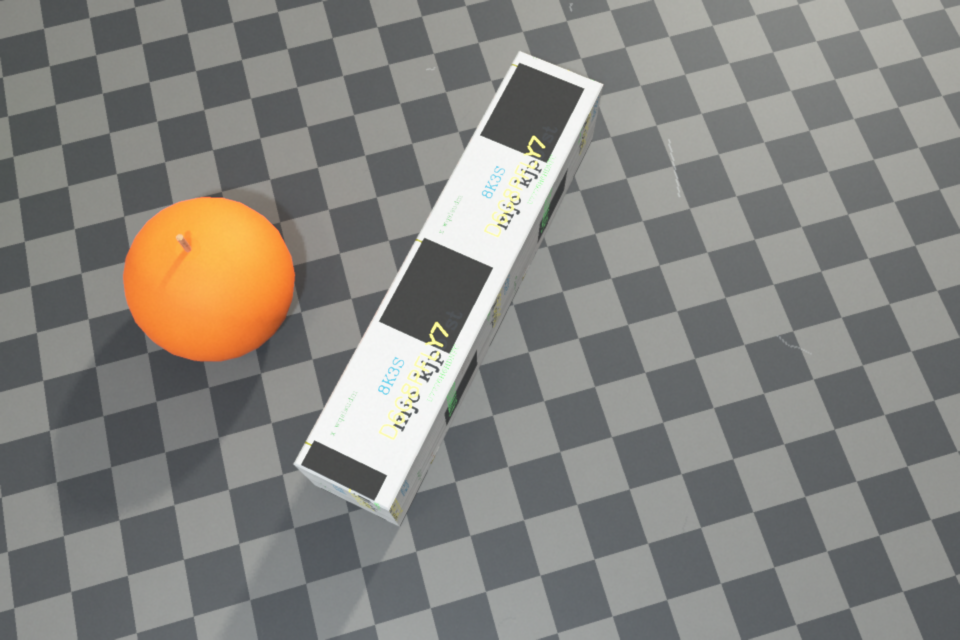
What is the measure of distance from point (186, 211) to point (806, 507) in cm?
26.3

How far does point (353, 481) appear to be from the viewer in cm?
32.3

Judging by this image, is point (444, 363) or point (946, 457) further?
point (946, 457)

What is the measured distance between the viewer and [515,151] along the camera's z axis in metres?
0.366

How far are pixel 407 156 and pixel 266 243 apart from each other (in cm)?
9.3

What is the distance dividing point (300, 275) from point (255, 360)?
0.041 metres

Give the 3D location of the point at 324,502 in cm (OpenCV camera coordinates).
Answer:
(-6.1, 7.2, 36.6)

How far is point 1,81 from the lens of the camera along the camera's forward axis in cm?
43.2

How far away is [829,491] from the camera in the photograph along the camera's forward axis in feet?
1.202

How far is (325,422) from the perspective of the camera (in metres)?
0.330

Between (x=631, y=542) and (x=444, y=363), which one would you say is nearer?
(x=444, y=363)

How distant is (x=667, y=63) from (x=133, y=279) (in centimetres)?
25.4

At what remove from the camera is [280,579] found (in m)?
0.357

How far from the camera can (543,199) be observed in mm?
359

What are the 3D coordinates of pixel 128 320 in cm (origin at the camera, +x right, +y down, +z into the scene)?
(-14.8, 0.0, 39.2)

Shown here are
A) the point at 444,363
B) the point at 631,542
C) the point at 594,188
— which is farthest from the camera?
the point at 594,188

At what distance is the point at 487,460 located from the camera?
0.371 metres

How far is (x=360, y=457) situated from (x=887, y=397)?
21.4cm

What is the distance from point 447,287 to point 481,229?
2.7 cm

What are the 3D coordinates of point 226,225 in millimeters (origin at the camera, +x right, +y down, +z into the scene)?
(-94, -35, 345)

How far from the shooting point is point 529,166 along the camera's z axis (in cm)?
36.4

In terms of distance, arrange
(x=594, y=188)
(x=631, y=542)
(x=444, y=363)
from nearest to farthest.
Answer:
(x=444, y=363) < (x=631, y=542) < (x=594, y=188)
